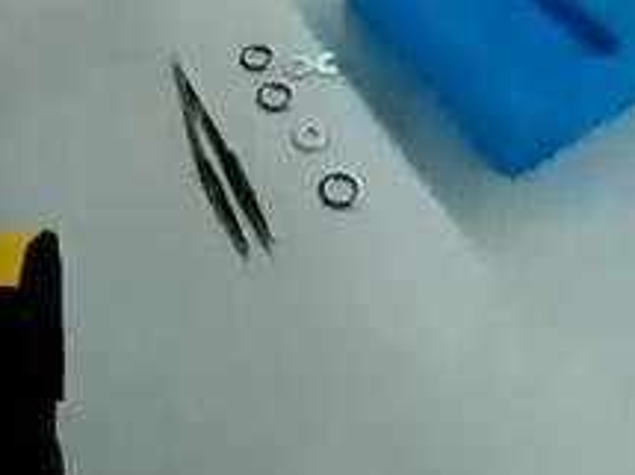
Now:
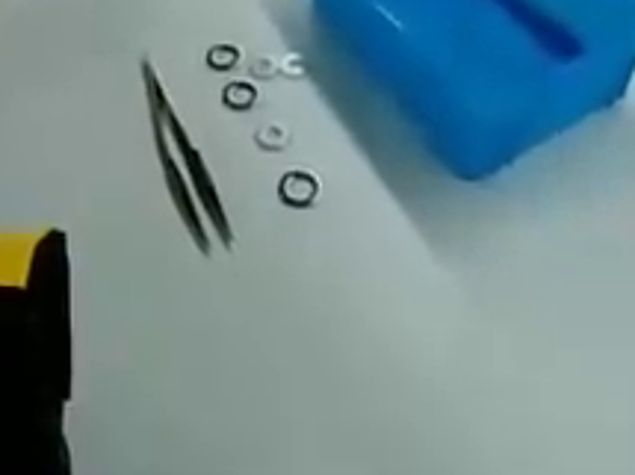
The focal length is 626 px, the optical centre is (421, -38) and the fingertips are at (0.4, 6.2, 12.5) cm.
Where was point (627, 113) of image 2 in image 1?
out of view
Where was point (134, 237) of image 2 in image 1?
[170, 244]
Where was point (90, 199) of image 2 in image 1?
[121, 206]
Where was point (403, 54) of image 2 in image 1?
[440, 50]
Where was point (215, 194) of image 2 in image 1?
[254, 198]
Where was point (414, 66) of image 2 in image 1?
[452, 62]
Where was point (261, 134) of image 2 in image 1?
[298, 135]
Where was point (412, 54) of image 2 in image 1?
[449, 50]
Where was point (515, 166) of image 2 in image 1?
[555, 161]
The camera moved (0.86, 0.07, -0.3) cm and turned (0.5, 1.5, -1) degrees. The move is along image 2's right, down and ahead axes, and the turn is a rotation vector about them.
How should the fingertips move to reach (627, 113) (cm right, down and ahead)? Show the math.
In image 1: out of view, so can't triangulate
Depth ~ 30.0 cm
Right of the camera ~ 10.5 cm
Down from the camera ~ 7.7 cm
Offset = (right, down, depth) - fingertips = (10.5, 7.7, 30.0) - (0.4, 6.2, 12.5) = (10.1, 1.5, 17.5) cm
Would the fingertips close on that exact spot? no
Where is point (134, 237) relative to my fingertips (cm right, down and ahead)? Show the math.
In image 1: (170, 244)
Lens distortion: too large to triangulate
Depth ~ 22.0 cm
Right of the camera ~ -11.8 cm
Down from the camera ~ 11.3 cm
Offset = (right, down, depth) - fingertips = (-11.8, 11.3, 22.0) - (0.4, 6.2, 12.5) = (-12.2, 5.1, 9.5) cm
Would the fingertips close on that exact spot? no
